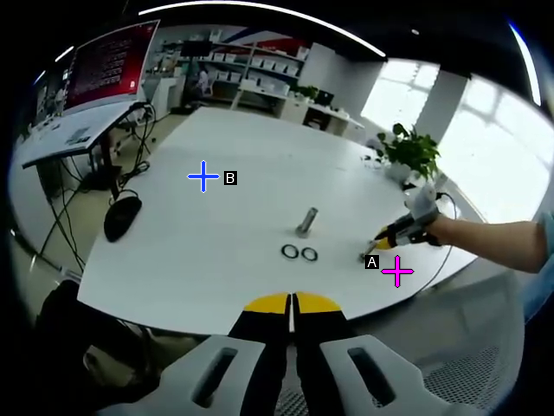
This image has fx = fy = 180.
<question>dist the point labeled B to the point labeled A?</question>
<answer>Around 56.1 centimeters</answer>
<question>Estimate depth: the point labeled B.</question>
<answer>Around 44.0 centimeters</answer>
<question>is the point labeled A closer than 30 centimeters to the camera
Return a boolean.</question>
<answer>False</answer>
